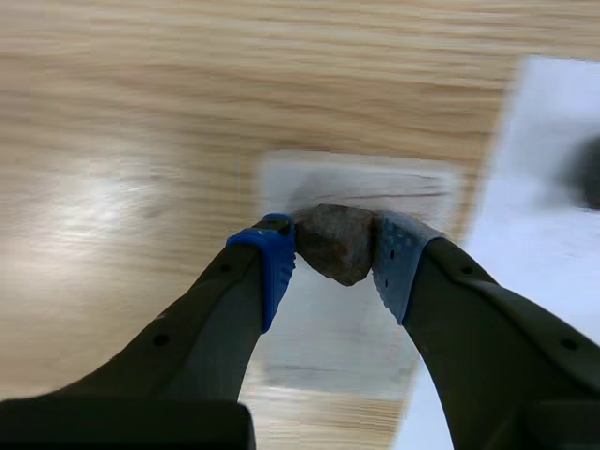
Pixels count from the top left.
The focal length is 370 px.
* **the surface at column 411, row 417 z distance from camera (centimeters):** 17.4
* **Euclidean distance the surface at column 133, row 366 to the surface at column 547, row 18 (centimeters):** 12.8
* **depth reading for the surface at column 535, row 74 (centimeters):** 10.1
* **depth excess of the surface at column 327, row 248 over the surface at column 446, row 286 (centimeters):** 3.0
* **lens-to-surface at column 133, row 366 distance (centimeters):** 7.0
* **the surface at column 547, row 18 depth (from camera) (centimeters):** 9.5
